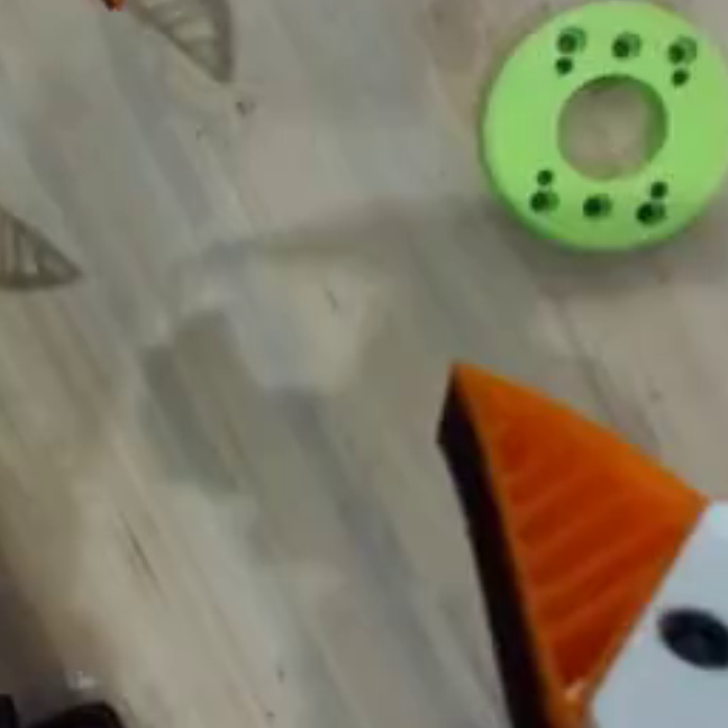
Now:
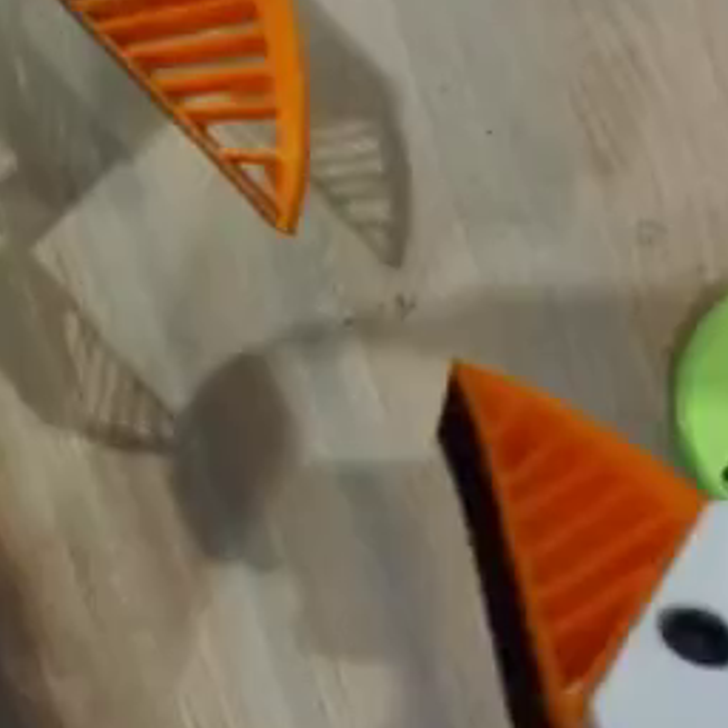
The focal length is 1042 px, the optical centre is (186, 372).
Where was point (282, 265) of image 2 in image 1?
[131, 93]
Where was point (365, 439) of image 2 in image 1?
[230, 237]
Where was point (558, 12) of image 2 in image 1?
out of view
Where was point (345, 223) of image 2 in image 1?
[176, 45]
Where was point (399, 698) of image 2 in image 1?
[298, 460]
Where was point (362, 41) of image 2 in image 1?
out of view
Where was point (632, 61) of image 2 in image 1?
out of view
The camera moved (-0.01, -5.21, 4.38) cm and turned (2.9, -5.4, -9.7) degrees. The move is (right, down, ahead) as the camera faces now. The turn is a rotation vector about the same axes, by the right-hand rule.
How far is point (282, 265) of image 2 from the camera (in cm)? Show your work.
In image 1: (131, 93)
Lens distortion: small
Corrected for the turn = (131, 93) rotated by (-2.9, 5.4, 9.7) degrees = (272, 151)
Shift in y = 151 - 265 = -114 px
Pixels from centre = 151 - 372 = -221 px
Depth = (focal length * move down - pixels from centre * move ahead) / shift = (1042 * (-5.21) - (-221) * 4.38) / (-114) = (-5428.82 - (-967.98)) / (-114) = -4460.84 / (-114) = 39.1 cm
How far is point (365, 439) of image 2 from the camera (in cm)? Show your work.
In image 1: (230, 237)
Lens distortion: small
Corrected for the turn = (230, 237) rotated by (-2.9, 5.4, 9.7) degrees = (346, 307)
Shift in y = 307 - 439 = -132 px
Pixels from centre = 307 - 372 = -65 px
Depth = (focal length * move down - pixels from centre * move ahead) / shift = (1042 * (-5.21) - (-65) * 4.38) / (-132) = (-5428.82 - (-284.7)) / (-132) = -5144.12 / (-132) = 39.0 cm
